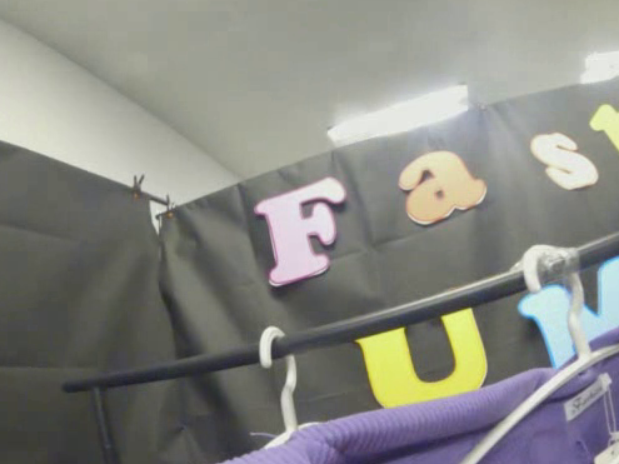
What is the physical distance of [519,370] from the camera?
81.5 cm

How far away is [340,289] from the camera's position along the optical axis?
1072 millimetres

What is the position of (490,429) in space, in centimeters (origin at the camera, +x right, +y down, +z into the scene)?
(9.5, 10.6, 16.1)

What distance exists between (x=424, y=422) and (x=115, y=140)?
196.7 cm

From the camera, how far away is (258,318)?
43.09 inches

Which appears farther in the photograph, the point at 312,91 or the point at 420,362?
the point at 312,91

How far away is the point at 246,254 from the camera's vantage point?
1206mm

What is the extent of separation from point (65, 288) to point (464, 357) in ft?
3.42

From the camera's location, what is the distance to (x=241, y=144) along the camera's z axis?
114.75 inches

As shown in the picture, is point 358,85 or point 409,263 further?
point 358,85

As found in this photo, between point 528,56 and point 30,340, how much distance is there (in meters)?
3.20

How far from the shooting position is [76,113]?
1556 mm

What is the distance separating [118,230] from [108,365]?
1.712ft

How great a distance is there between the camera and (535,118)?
113.0cm

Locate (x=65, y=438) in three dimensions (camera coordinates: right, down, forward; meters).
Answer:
(-0.536, 0.525, 0.662)

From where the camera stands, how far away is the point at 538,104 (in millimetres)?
1155

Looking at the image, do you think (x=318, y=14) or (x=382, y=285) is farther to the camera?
(x=318, y=14)
